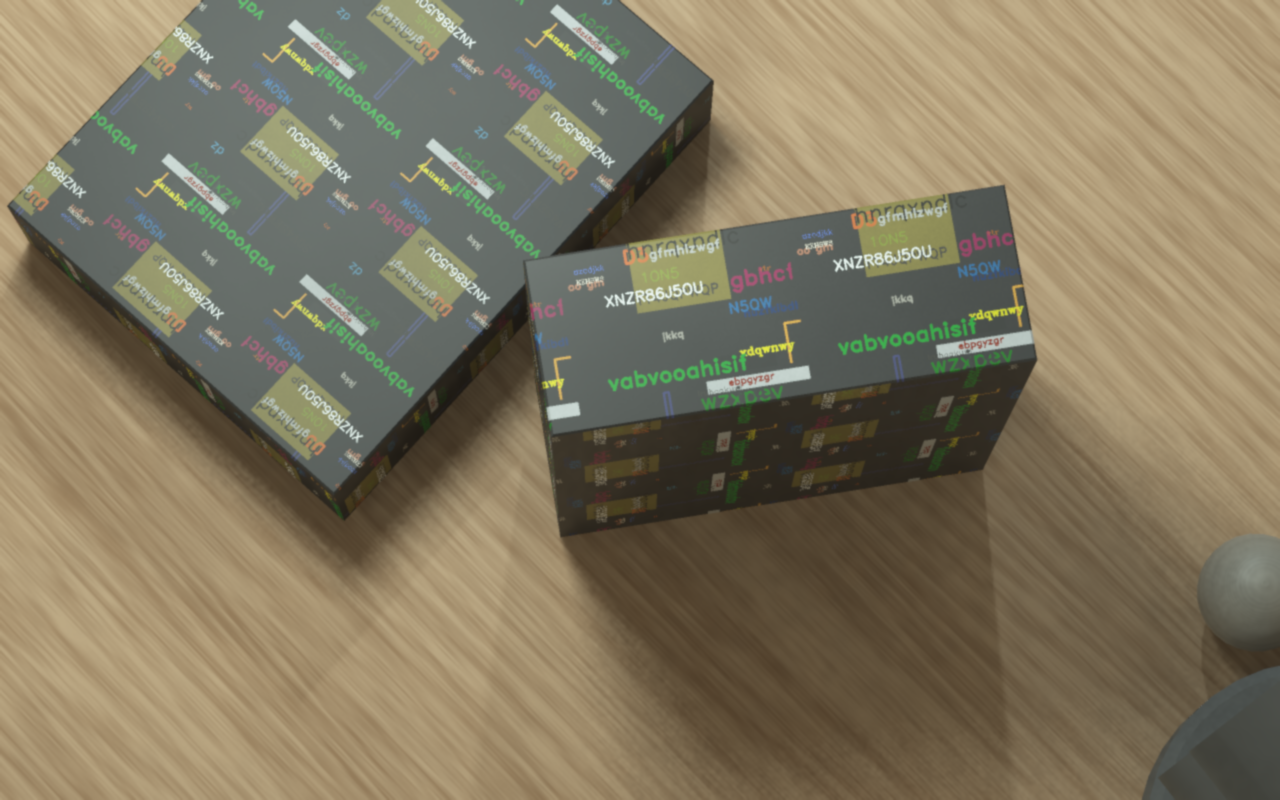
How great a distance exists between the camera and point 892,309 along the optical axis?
4.169ft

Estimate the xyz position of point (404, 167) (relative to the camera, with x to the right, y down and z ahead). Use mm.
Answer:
(-85, -84, 1424)

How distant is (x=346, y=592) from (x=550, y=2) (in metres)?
0.229

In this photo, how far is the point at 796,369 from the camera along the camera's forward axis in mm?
1266

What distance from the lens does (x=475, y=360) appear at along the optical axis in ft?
4.723

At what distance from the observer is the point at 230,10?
1436mm

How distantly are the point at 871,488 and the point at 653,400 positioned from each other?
0.698 feet

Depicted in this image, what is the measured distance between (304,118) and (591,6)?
0.113m

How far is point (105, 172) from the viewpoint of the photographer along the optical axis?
1423 mm

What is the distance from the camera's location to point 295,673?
144.3 cm

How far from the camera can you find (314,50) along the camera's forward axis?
1.433 m

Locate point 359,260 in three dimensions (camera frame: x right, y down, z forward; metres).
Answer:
(-0.101, -0.050, 1.417)

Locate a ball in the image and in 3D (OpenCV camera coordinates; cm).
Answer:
[1243, 592], at (21.6, 6.9, 140.9)

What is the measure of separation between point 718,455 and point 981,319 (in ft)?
0.390

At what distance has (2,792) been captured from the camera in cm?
143.4
